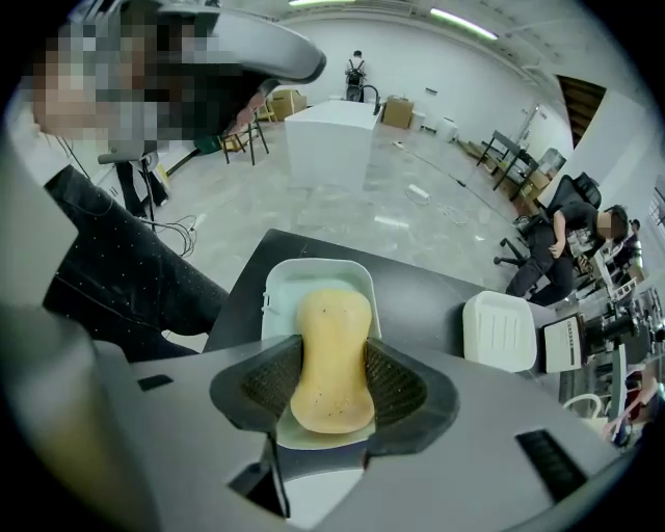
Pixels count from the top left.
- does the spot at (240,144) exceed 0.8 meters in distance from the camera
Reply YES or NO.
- YES
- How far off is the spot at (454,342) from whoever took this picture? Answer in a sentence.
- I'd estimate 0.12 meters.
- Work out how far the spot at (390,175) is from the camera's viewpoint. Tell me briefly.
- Around 1.65 meters.
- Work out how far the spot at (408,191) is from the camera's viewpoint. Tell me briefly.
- Around 1.50 meters.
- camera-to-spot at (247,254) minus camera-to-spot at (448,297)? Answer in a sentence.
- It's 0.90 meters farther away.
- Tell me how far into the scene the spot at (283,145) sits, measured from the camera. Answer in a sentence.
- It's 1.97 meters away.
